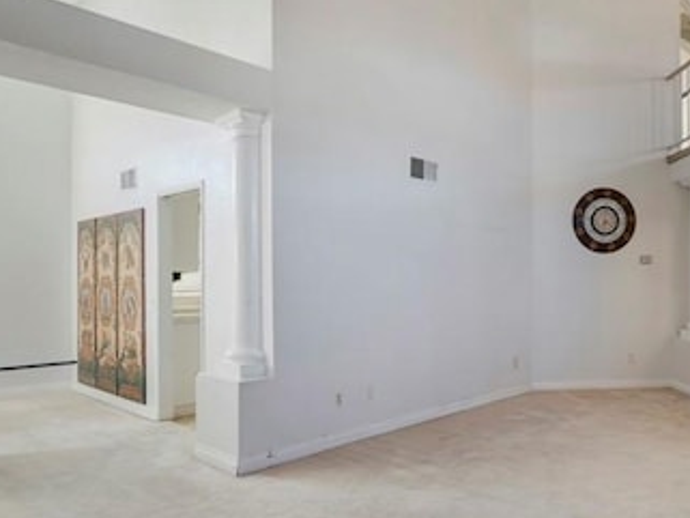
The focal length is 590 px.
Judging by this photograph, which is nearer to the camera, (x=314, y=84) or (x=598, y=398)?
(x=314, y=84)

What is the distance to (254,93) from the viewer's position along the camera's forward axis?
4143 millimetres

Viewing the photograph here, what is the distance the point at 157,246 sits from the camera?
19.2 ft

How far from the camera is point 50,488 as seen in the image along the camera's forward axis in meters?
4.01

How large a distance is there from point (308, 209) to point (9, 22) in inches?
77.4

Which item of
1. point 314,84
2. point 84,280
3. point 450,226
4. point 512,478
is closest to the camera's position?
point 512,478

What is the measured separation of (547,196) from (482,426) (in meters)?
2.89

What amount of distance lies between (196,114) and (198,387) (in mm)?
1912

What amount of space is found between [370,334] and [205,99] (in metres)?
2.10

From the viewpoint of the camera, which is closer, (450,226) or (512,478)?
(512,478)

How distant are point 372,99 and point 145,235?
8.57 ft

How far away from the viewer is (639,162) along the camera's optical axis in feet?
20.6

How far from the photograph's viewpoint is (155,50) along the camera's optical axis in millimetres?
3644

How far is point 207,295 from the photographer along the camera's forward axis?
488 cm

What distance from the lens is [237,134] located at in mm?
4234

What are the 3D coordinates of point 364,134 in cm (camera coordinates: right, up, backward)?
(20, 100, -481)

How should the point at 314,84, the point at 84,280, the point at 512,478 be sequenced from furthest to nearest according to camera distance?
the point at 84,280 > the point at 314,84 > the point at 512,478

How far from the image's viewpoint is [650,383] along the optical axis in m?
6.12

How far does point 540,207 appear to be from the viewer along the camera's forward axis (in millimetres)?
6401

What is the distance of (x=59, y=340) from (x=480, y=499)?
6.18 metres

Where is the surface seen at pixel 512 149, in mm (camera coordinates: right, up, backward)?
(1868, 1201, -6231)

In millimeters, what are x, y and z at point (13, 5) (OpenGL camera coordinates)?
(-1499, 1186, -3143)
